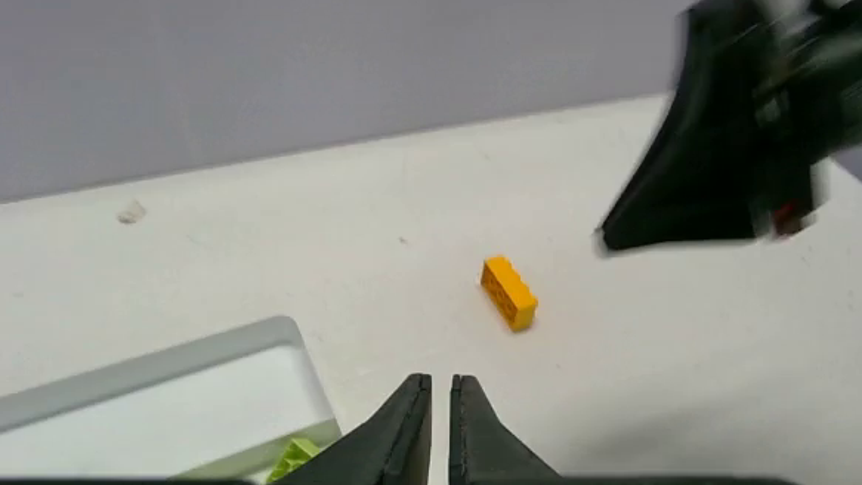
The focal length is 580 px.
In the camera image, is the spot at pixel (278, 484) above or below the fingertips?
below
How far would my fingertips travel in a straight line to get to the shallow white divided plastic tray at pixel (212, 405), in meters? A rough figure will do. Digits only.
0.35
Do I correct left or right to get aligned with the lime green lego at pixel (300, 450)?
left
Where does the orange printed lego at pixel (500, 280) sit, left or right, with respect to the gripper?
right
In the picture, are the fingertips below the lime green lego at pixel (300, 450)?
no
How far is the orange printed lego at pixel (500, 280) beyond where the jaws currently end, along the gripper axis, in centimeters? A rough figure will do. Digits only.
27
